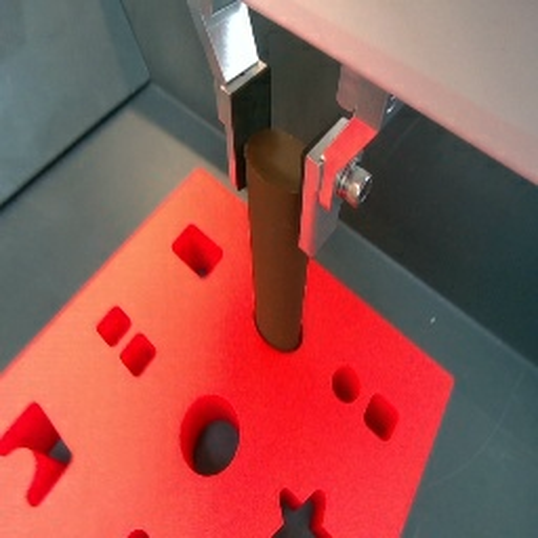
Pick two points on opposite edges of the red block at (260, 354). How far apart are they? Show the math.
True size ~ 26.3 cm
Edges: (22, 354), (423, 354)
Size in the image = 423 - 22 = 401 px
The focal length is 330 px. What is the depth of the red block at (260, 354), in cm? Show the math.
Distance from the camera = focal length * true size / size in the image = 330 * 26.3 / 401 = 21.6 cm
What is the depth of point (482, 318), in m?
0.278
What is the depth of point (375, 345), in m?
0.221
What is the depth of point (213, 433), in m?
0.238
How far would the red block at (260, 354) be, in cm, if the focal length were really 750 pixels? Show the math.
Distance from the camera = focal length * true size / size in the image = 750 * 26.3 / 401 = 49.2 cm
